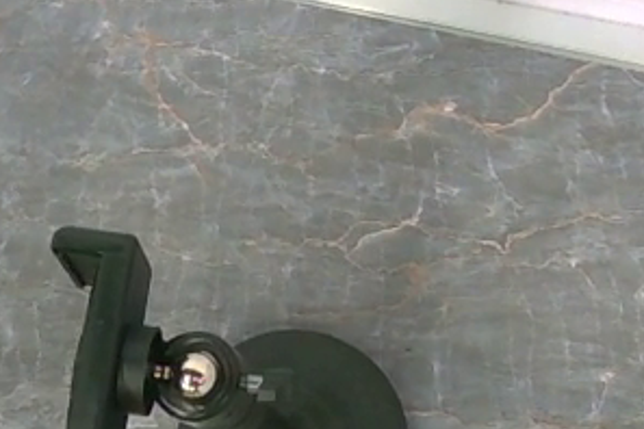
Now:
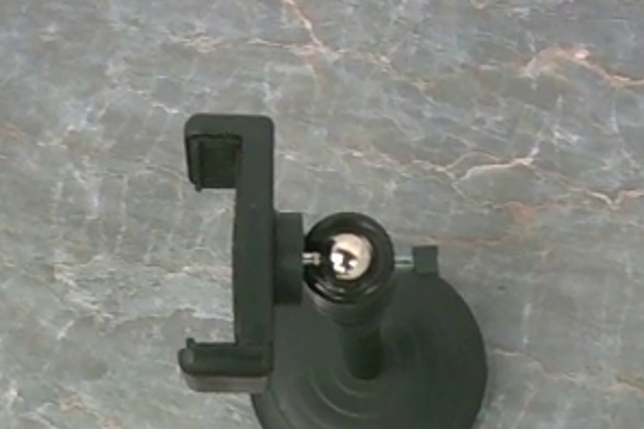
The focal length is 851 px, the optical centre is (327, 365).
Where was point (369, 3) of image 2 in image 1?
[240, 94]
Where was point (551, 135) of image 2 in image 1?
[433, 191]
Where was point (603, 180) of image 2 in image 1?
[490, 227]
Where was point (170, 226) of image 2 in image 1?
hidden
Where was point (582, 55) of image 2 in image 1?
[450, 108]
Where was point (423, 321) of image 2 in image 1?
[335, 398]
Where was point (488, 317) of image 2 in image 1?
[401, 380]
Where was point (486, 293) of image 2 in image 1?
[395, 358]
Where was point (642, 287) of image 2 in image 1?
[544, 325]
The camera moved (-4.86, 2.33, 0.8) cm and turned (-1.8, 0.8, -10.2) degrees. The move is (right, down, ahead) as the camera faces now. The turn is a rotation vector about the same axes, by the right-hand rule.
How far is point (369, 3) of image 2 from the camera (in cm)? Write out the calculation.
Match in image 1: (240, 94)
Lens distortion: small
With the camera's turn undone = (240, 94) rotated by (1.8, -0.8, 10.2) degrees = (279, 52)
Parallax in x = 279 − 369 = -90 px
Pixels from centre = 279 − 327 = -48 px
Depth = (focal length × move right − pixels from centre × move ahead) ÷ parallax = (851 × (-4.86) − (-48) × 0.8) ÷ (-90) = (-4135.86 − (-38.4)) ÷ (-90) = -4097.46 ÷ (-90) = 45.5 cm
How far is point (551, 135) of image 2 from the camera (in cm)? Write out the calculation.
Match in image 1: (433, 191)
Lens distortion: small
With the camera's turn undone = (433, 191) rotated by (1.8, -0.8, 10.2) degrees = (453, 184)
Parallax in x = 453 − 551 = -98 px
Pixels from centre = 453 − 327 = 126 px
Depth = (focal length × move right − pixels from centre × move ahead) ÷ parallax = (851 × (-4.86) − 126 × 0.8) ÷ (-98) = (-4135.86 − 100.8) ÷ (-98) = -4236.66 ÷ (-98) = 43.2 cm
